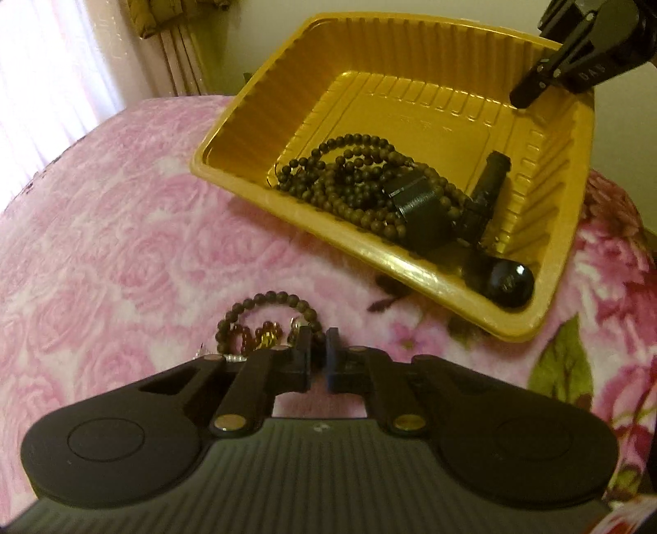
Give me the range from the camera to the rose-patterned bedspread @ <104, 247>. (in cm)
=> roughly 28.2 centimetres
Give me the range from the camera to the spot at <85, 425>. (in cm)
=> roughly 4.6 centimetres
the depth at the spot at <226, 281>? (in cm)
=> roughly 20.6 centimetres
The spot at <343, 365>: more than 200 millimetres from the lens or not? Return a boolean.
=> false
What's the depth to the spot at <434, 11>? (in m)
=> roughly 0.779 metres
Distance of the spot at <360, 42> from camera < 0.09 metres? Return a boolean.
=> false
